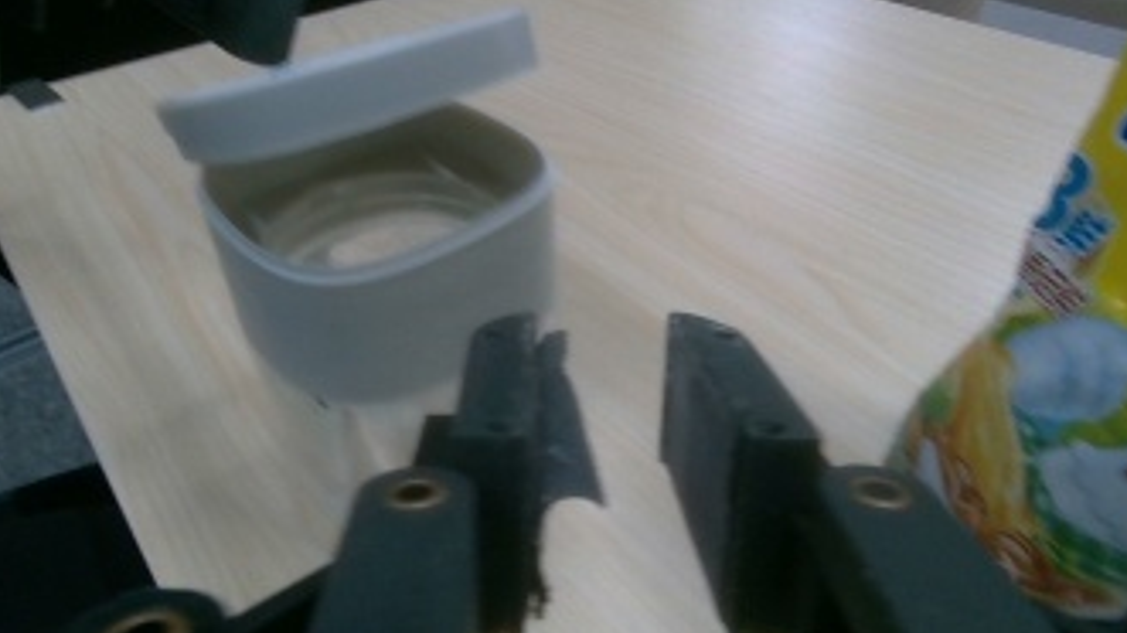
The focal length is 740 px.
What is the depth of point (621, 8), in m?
0.55
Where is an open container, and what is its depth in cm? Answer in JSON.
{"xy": [383, 280], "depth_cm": 14.1}
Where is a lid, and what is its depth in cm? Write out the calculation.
Location: (348, 76)
Edges: (340, 51), (362, 130)
Size in pixels = sqrt((362 - 340)**2 + (130 - 51)**2) = 82 px
Physical size ~ 2.2 cm
Distance from the camera = focal length * physical size / size in pixels = 740 * 2.2 / 82 = 19.9 cm
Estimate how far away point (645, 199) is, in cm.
35.4
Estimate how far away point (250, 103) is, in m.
0.18
